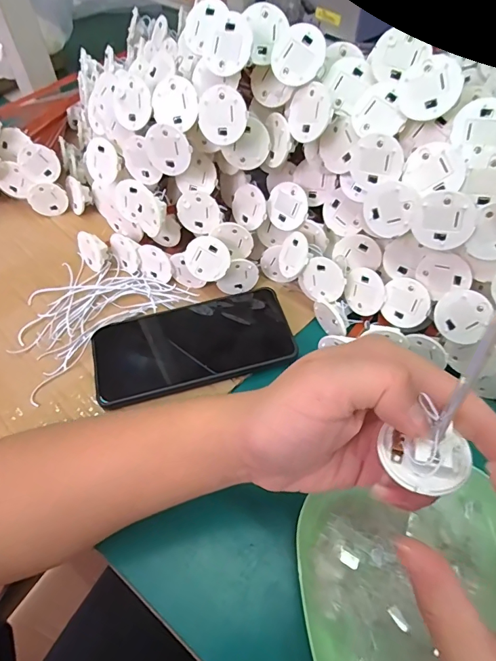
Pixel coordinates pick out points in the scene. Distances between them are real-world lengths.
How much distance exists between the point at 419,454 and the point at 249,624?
27.7 cm

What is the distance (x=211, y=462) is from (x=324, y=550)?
11.4 cm

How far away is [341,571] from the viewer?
0.26 metres

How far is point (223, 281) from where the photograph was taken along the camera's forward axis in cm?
38.4

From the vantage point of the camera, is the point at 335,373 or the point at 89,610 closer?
the point at 335,373

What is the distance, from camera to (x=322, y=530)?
0.903ft

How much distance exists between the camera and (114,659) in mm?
467

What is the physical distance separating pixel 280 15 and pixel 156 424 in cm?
30.0

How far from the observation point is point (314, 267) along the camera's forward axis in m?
0.35

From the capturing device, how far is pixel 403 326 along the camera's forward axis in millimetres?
334

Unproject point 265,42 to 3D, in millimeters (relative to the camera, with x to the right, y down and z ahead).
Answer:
(13, -213, 312)

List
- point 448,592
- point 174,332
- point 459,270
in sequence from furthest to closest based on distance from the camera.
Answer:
point 174,332 → point 459,270 → point 448,592

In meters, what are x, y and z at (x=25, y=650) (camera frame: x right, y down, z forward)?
(-0.316, 0.455, 0.599)

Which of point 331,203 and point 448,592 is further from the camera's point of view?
point 331,203

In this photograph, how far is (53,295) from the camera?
393mm

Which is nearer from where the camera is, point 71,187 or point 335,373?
point 335,373

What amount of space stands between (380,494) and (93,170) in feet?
1.17

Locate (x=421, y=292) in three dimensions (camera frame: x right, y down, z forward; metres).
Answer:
(0.131, -0.029, 0.318)

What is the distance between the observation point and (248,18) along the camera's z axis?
0.31 metres

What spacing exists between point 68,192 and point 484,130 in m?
0.39

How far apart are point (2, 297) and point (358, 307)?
12.93 inches

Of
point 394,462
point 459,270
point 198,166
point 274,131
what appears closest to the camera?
point 394,462

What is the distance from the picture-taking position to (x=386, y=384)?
0.17 metres
